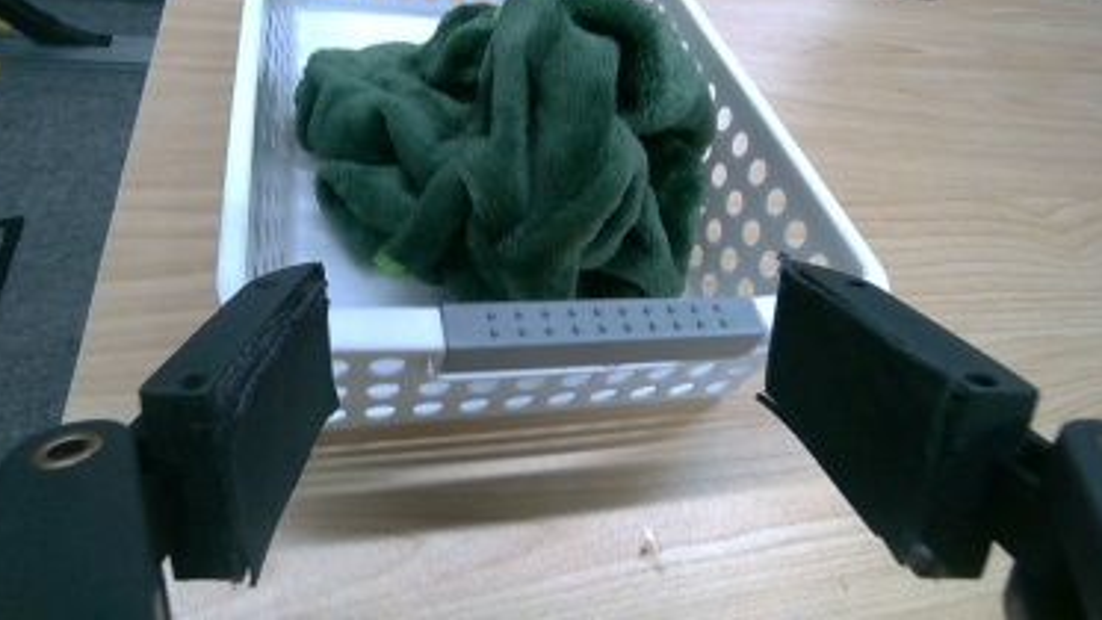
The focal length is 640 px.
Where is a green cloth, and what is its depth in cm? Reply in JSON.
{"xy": [509, 140], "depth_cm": 17.9}
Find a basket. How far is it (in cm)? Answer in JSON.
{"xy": [435, 361], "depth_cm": 14.2}
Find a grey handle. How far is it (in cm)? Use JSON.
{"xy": [565, 332], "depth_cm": 14.5}
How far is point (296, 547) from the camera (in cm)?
17.4
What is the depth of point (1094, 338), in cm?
28.7
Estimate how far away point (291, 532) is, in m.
0.176
